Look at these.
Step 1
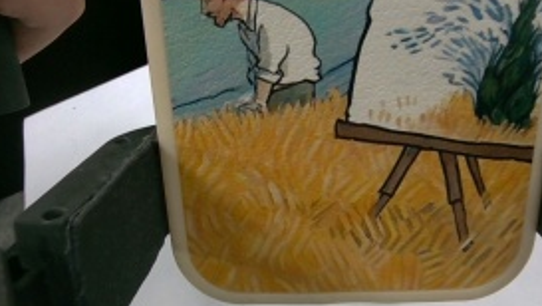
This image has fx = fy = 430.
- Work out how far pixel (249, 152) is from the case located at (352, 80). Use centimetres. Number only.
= 2.3
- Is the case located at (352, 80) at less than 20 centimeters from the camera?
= Yes
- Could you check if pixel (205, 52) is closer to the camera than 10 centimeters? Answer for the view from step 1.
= Yes
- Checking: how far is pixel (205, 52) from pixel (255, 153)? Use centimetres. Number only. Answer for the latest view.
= 2.0
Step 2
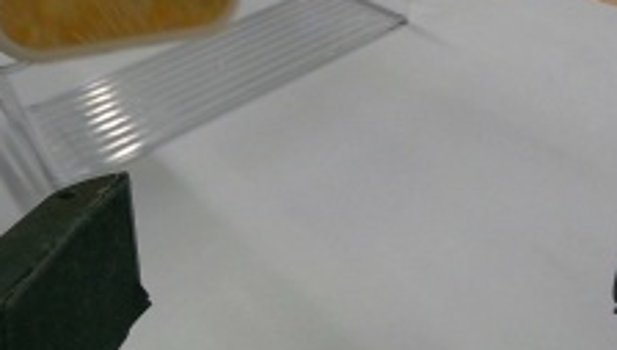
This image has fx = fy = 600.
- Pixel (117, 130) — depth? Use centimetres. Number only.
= 31.0
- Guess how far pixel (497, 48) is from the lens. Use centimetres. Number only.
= 36.6
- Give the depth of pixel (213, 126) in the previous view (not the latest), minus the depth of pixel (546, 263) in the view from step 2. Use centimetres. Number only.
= -16.0
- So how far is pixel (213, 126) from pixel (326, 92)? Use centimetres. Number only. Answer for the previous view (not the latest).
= 2.1
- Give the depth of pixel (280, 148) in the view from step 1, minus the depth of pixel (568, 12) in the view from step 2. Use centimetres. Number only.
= -31.3
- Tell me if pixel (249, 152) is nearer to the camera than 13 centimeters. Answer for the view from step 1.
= Yes
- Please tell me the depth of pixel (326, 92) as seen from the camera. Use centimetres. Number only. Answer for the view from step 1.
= 7.5
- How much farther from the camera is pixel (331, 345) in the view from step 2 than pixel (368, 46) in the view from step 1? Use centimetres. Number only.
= 15.1
